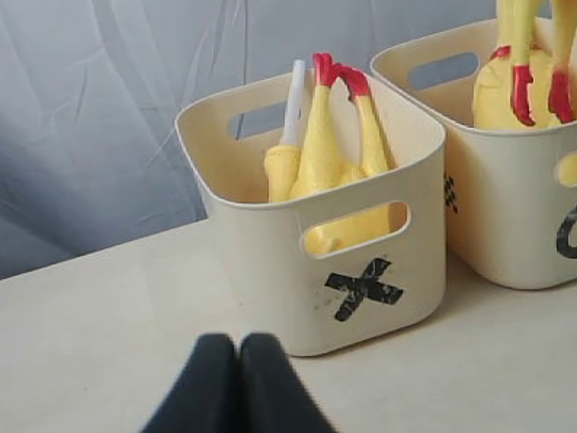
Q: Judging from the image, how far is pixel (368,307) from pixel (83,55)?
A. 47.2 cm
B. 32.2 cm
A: A
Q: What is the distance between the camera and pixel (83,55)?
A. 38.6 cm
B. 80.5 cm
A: B
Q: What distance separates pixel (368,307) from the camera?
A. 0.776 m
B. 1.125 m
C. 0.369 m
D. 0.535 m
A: D
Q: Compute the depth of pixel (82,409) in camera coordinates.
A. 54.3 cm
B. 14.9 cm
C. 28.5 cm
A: A
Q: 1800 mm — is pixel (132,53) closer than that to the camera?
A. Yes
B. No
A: A
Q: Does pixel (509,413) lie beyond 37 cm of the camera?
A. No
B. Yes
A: B
